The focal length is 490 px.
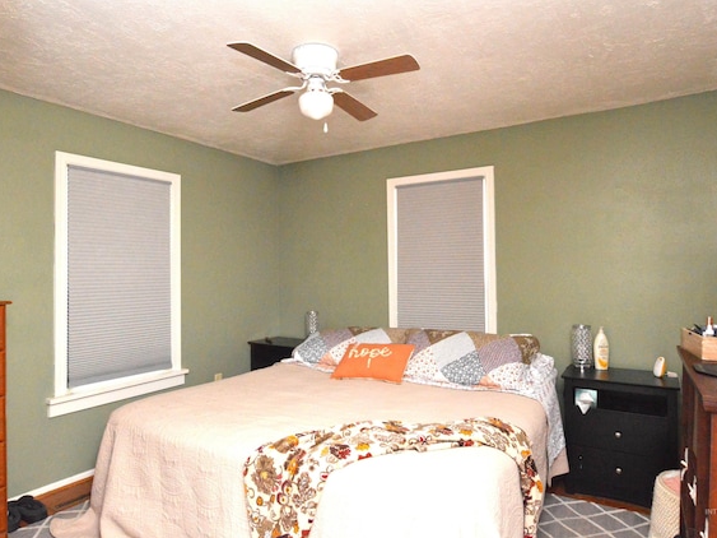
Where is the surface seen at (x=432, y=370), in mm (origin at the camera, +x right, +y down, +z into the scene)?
(499, 683, 3336)

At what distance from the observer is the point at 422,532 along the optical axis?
1672 mm

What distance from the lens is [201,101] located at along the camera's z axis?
10.5ft

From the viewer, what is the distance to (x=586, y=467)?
3095mm

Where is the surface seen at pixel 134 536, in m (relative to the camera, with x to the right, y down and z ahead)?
(-1.07, 1.27, 2.36)

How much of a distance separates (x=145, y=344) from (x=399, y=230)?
7.39ft

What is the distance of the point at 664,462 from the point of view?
114 inches

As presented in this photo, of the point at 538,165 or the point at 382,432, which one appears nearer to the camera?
the point at 382,432

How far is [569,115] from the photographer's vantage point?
3.56 metres

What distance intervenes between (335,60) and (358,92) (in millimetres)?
630

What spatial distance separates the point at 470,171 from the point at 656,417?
2133mm

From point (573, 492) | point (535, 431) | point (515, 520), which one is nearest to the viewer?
point (515, 520)

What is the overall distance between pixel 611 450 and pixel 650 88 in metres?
2.24

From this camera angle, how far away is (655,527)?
2369mm

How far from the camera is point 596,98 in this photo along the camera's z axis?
3.22 metres

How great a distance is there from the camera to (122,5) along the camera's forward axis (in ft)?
6.70

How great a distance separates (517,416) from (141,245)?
114 inches

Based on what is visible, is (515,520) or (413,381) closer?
(515,520)

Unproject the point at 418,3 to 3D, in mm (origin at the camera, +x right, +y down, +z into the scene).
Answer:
(247, -1093, 2031)

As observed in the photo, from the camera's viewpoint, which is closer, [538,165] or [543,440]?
[543,440]

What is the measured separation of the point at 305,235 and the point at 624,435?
3131 mm

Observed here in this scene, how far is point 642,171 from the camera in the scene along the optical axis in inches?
132

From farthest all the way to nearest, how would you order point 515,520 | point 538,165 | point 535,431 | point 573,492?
point 538,165 > point 573,492 > point 535,431 > point 515,520
